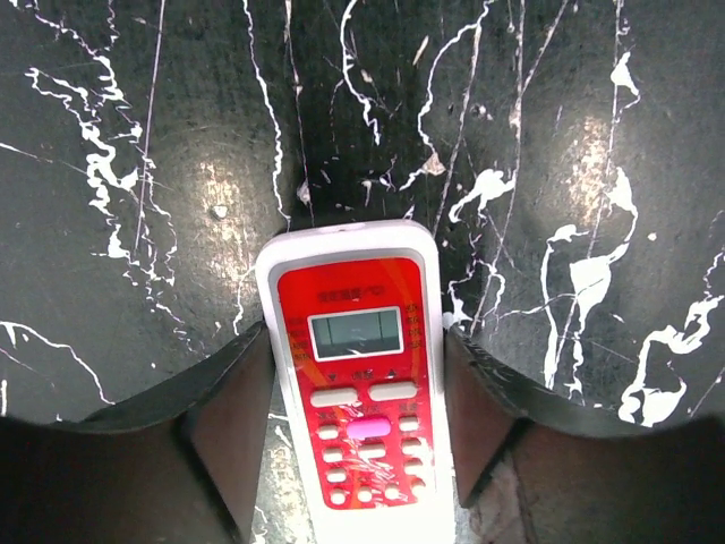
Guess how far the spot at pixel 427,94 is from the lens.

12.5 centimetres

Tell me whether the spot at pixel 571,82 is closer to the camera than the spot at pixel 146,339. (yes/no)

yes

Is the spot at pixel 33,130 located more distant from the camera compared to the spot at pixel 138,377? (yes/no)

no

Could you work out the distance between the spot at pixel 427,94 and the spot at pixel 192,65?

6.6 centimetres

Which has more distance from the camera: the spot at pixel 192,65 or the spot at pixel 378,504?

the spot at pixel 378,504

